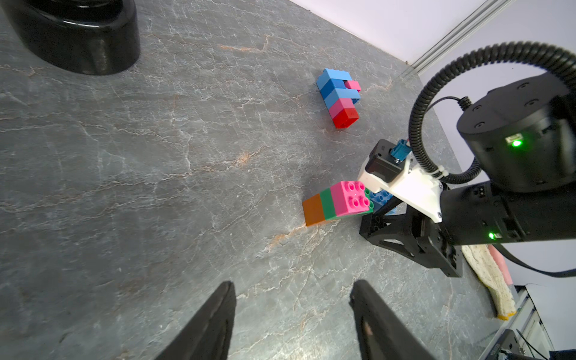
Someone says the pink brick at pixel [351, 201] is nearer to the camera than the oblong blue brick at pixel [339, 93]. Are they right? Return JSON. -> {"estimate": "yes"}
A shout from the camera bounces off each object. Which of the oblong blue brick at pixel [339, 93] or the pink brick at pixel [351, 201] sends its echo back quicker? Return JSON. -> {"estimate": "the pink brick"}
